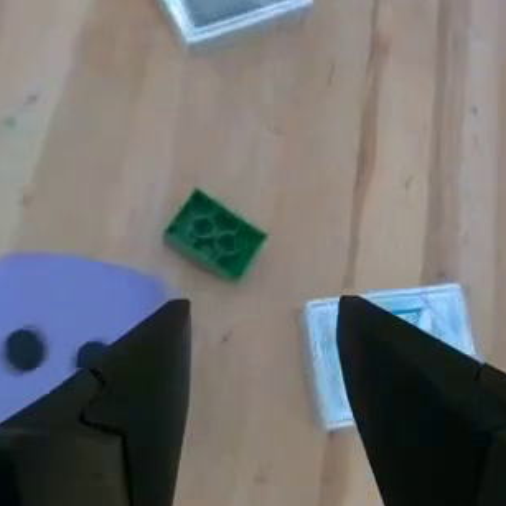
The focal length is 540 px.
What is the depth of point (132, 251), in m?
0.298
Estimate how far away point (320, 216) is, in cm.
32.0
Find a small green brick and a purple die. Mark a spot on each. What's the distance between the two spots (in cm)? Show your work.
Small green brick: at (215, 233), depth ≈ 28.9 cm
Purple die: at (37, 356), depth ≈ 20.0 cm
Gap across the image ≈ 8.1 cm
Depth gap = 28.9 − 20.0 = 8.9 cm
Distance = √(gap across the image² + depth gap²) = √(8.1² + 8.9²) = 12.0 cm
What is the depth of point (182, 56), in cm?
33.8
